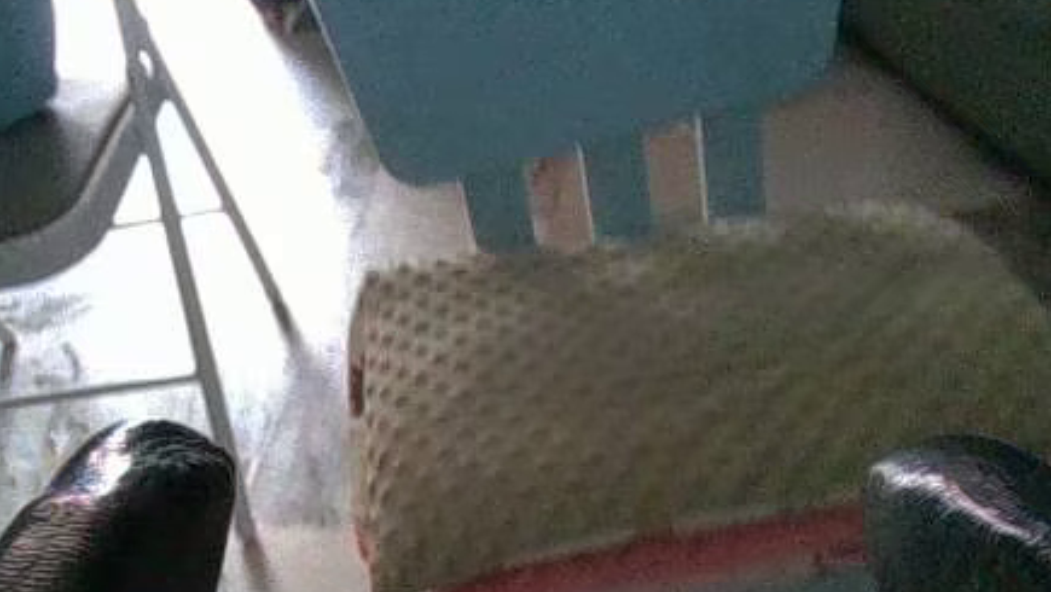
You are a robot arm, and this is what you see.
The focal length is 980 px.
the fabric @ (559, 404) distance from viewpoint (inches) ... 22.1
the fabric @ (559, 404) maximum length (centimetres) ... 40.8
